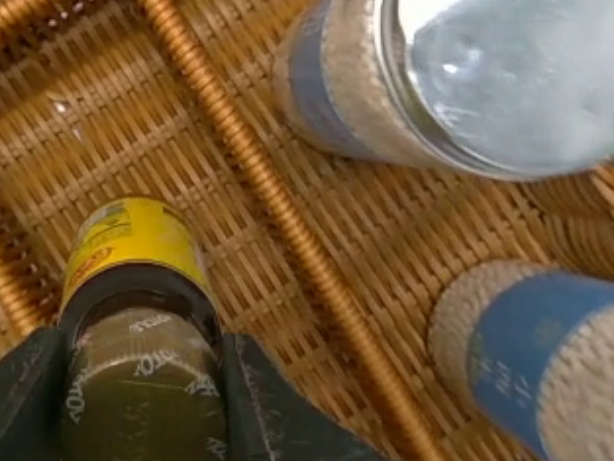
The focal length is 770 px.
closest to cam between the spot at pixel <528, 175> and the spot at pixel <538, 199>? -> spot at pixel <528, 175>
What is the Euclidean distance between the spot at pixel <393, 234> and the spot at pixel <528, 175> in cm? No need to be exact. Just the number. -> 15
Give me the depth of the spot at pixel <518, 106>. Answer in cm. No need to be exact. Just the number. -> 15
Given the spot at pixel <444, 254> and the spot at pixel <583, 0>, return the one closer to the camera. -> spot at pixel <583, 0>
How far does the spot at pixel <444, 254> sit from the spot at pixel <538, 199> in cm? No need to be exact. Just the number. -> 4
